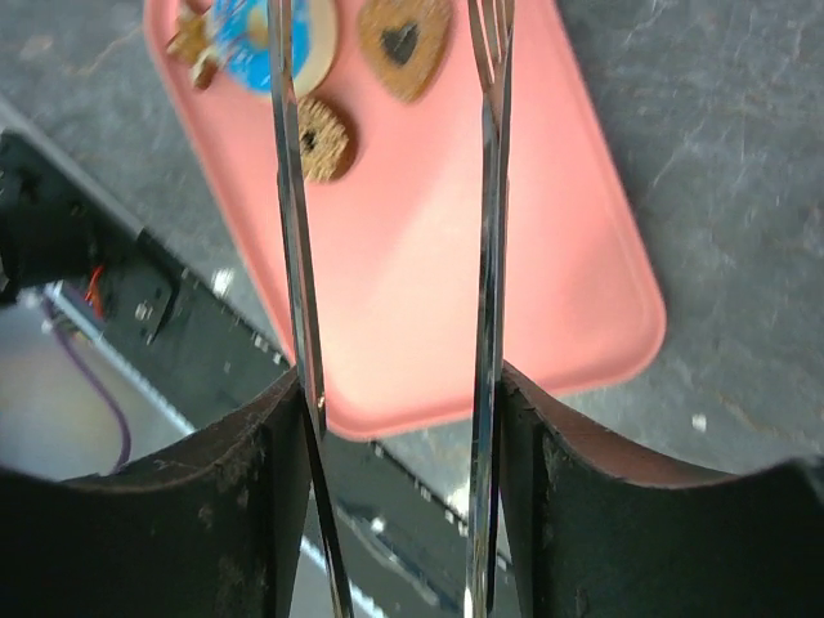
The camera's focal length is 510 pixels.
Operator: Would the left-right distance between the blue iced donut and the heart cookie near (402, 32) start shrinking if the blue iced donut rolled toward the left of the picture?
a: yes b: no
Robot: b
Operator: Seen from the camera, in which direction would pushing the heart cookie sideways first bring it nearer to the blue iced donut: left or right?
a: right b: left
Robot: b
